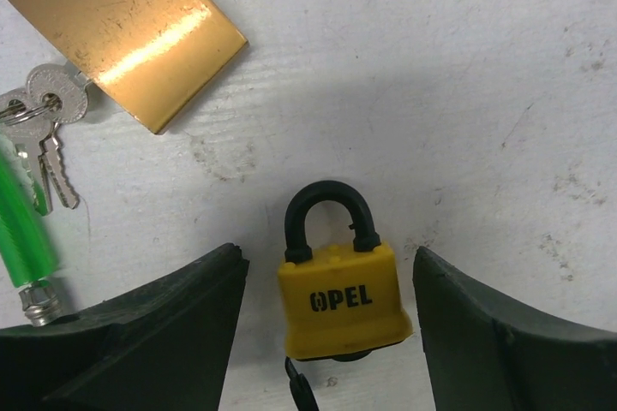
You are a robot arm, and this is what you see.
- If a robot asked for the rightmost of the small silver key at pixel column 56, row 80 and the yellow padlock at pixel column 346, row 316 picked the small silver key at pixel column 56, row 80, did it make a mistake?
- Yes.
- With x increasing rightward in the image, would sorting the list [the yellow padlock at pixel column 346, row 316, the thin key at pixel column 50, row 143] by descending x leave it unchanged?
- Yes.
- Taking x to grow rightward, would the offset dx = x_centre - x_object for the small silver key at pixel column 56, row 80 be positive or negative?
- Positive.
